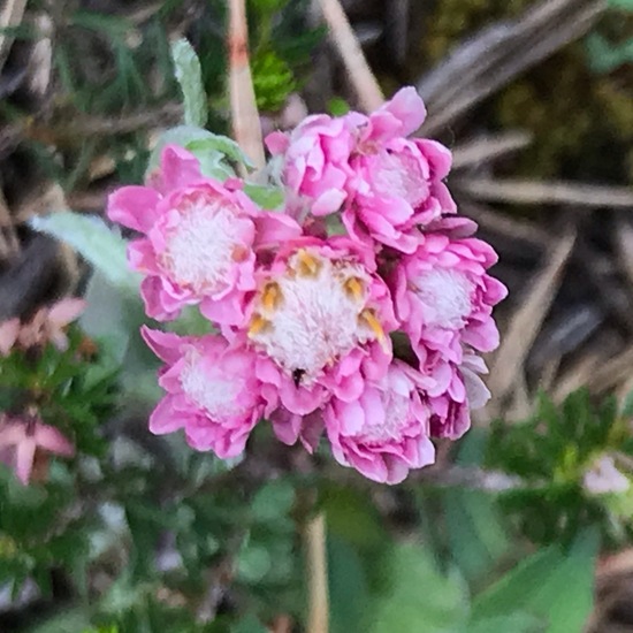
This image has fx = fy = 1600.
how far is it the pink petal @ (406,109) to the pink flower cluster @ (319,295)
0.014 meters
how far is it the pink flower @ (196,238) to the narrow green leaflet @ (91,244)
0.018 meters
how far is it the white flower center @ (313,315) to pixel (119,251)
0.021 meters
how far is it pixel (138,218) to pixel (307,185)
0.011 meters
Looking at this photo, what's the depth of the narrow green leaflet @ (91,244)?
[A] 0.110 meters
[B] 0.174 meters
A
